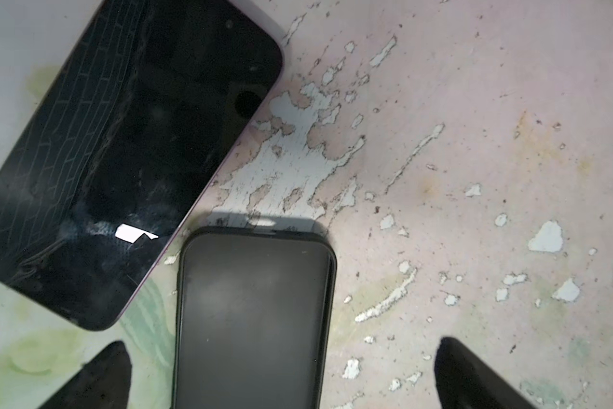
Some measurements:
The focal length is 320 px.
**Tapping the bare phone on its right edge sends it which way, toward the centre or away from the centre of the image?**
away from the centre

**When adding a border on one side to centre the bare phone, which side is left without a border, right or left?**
right

